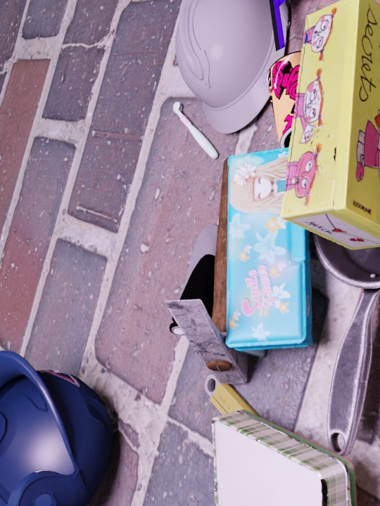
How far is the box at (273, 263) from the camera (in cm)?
76.3
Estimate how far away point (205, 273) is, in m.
0.763
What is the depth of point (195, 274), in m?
0.845
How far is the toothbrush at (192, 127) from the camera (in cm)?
98.3
